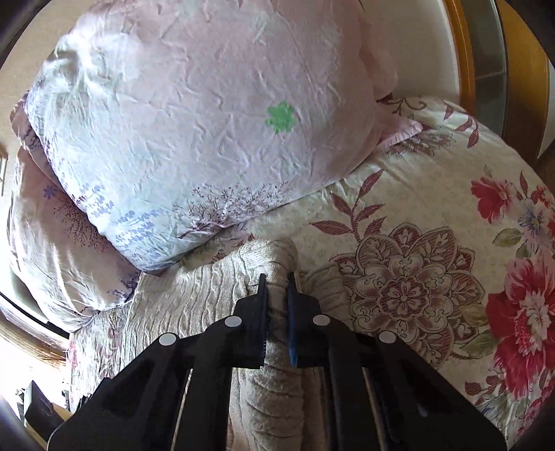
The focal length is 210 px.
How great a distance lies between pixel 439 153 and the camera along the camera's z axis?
0.187m

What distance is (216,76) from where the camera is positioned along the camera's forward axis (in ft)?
0.367

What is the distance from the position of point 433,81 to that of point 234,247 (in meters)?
0.432

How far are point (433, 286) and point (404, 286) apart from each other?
0.082 feet

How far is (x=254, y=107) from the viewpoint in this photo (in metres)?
0.132

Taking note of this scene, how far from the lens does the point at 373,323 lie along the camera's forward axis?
0.460 ft

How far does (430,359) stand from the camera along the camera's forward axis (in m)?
0.102

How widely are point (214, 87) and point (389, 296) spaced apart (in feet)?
0.655

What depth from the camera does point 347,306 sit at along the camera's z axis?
0.151 metres

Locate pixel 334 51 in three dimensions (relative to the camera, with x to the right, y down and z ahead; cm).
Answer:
(4.3, -13.0, 11.6)

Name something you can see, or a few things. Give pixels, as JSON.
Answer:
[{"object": "sweater", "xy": [191, 295]}]

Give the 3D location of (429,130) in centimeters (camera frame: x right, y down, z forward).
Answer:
(20.5, -12.7, 21.2)

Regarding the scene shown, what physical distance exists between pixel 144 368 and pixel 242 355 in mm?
38

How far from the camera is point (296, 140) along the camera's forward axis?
15.9 centimetres

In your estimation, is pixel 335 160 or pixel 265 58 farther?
pixel 335 160

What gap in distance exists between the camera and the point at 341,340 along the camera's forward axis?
6.8cm

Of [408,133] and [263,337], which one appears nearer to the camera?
[263,337]
